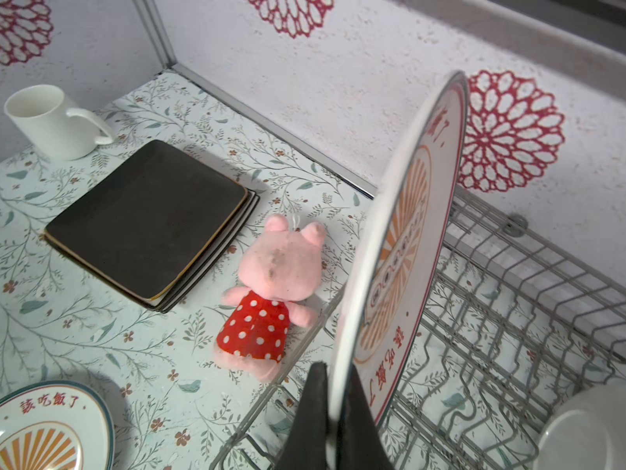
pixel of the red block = not found
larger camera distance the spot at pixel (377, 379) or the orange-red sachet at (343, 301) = no orange-red sachet visible
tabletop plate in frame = yes
